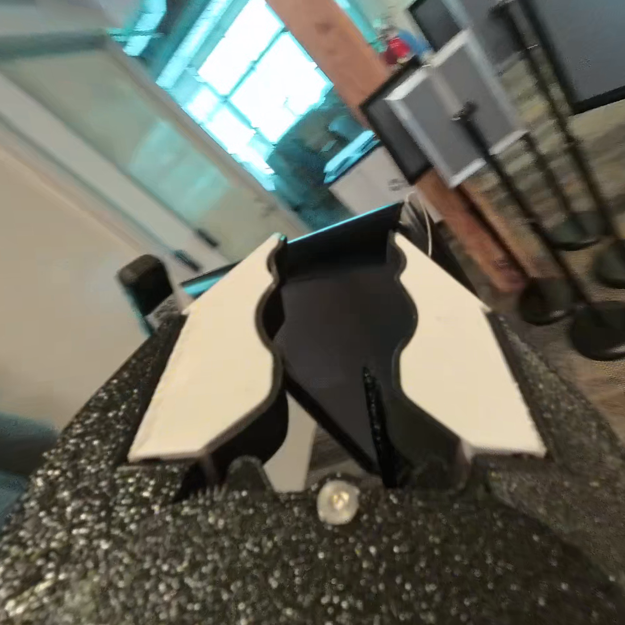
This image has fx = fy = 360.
How much further away from here is the point at [353, 15] than the point at [344, 55]? Reply in plain English. 2.8 m more distance.
What distance is there between the point at [232, 424] and the point at [297, 227]? Reply in plain English. Close to 3.0 m.
is the camera less than 8 m away from the point at [208, 16]
Return a boolean. true
